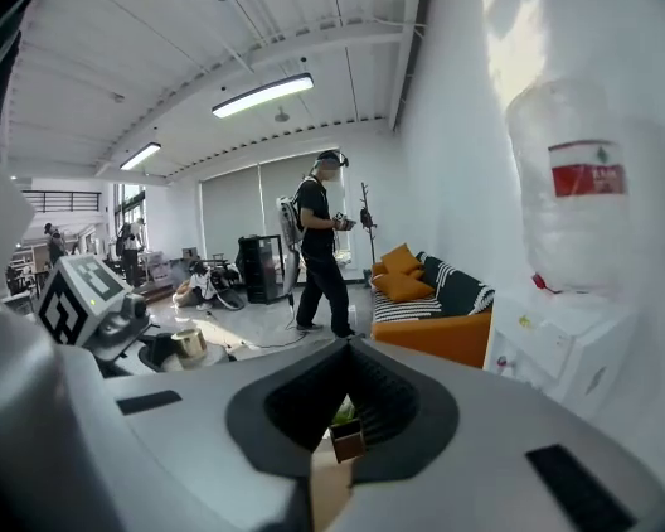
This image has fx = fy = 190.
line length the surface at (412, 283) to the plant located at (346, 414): 4.6 feet
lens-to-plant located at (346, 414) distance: 1.5 feet
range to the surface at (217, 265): 12.1 feet
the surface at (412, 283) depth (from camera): 5.3 feet
